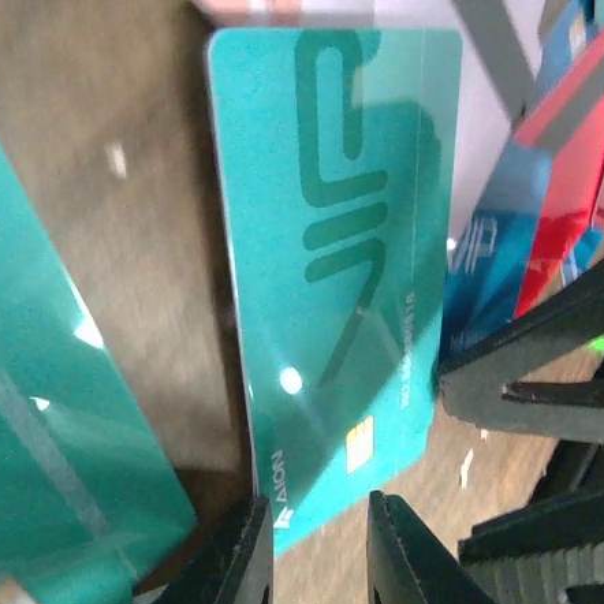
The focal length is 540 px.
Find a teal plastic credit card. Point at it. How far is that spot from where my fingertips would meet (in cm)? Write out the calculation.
Where the fingertips would meet: at (320, 527), depth ≈ 9.5 cm
Teal plastic credit card: at (334, 122), depth ≈ 7.9 cm
Ahead = object depth - fingertip depth = 7.9 - 9.5 = -1.6 cm
Right of the fingertips ≈ 0.2 cm
Down from the fingertips ≈ -6.6 cm
Straight-line distance = sqrt(ahead^2 + right^2 + down^2) = sqrt((-1.6)^2 + 0.2^2 + (-6.6)^2) = 6.8 cm
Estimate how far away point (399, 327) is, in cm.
10.8
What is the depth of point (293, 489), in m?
0.100
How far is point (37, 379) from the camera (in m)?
0.061
